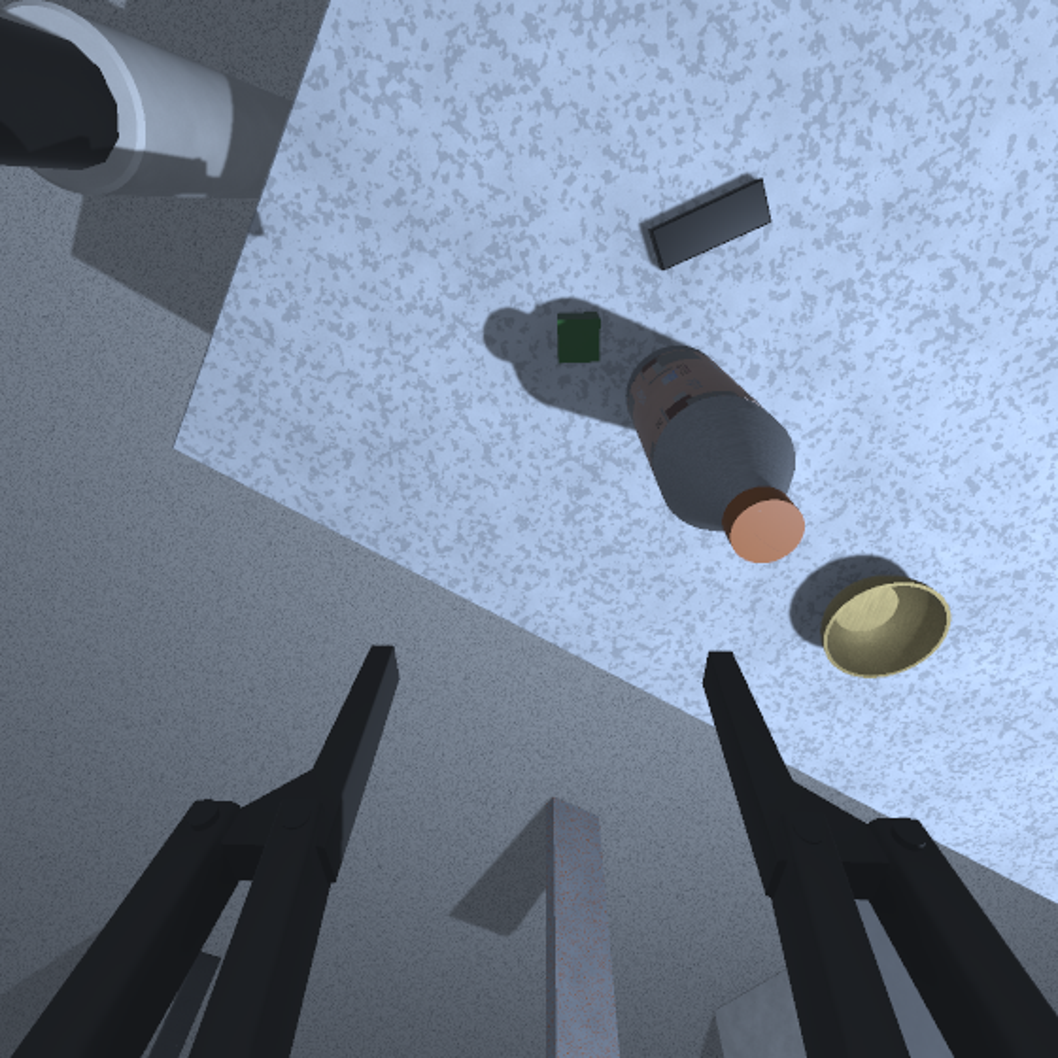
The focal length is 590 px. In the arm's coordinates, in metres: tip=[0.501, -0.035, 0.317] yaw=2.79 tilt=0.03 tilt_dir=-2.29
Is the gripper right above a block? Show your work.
Block: pixel (711, 223)
Where the gripper would land: (546, 353)
Error right in the picture: about 0.099 m
Error up in the picture: about 0.080 m
Picture right, in the arm's axes = (cos(yaw), sin(yaw)) = (cos(2.79), sin(2.79)) = (-0.939, 0.344)
Picture up, in the arm's axes = (-sin(yaw), cos(yaw)) = (-0.344, -0.939)
Move = error right * picture right + error up * picture up = 0.099 * (-0.939, 0.344) + 0.080 * (-0.344, -0.939) = (-0.120, -0.041) m
Target = tip + move = (0.501, -0.035) + (-0.120, -0.041) = (0.381, -0.076) m
Distance to move = sqrt((-0.120)^2 + (-0.041)^2) = 0.127 m
Lined up (within 0.02 m)? 0.127 >= 0.02, so no
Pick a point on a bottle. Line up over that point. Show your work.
Bottle: pixel (715, 452)
Where the gripper would land: (546, 353)
Error right in the picture: about 0.077 m
Error up in the picture: about -0.009 m
Picture right, in the arm's axes = (cos(yaw), sin(yaw)) = (cos(2.79), sin(2.79)) = (-0.939, 0.344)
Picture up, in the arm's axes = (-sin(yaw), cos(yaw)) = (-0.344, -0.939)
Move = error right * picture right + error up * picture up = 0.077 * (-0.939, 0.344) + (-0.009) * (-0.344, -0.939) = (-0.069, 0.035) m
Target = tip + move = (0.501, -0.035) + (-0.069, 0.035) = (0.432, 0.000) m
Distance to move = sqrt((-0.069)^2 + 0.035^2) = 0.077 m
Lined up before the move (within 0.02 m)? 0.077 >= 0.02, so no
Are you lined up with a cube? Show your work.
Cube: pixel (579, 337)
Where the gripper would land: (546, 353)
Error right in the picture: about 0.021 m
Error up in the picture: about 0.016 m
Picture right, in the arm's axes = (cos(yaw), sin(yaw)) = (cos(2.79), sin(2.79)) = (-0.939, 0.344)
Picture up, in the arm's axes = (-sin(yaw), cos(yaw)) = (-0.344, -0.939)
Move = error right * picture right + error up * picture up = 0.021 * (-0.939, 0.344) + 0.016 * (-0.344, -0.939) = (-0.025, -0.008) m
Target = tip + move = (0.501, -0.035) + (-0.025, -0.008) = (0.476, -0.043) m
Distance to move = sqrt((-0.025)^2 + (-0.008)^2) = 0.026 m
Lined up (within 0.02 m)? 0.026 >= 0.02, so no
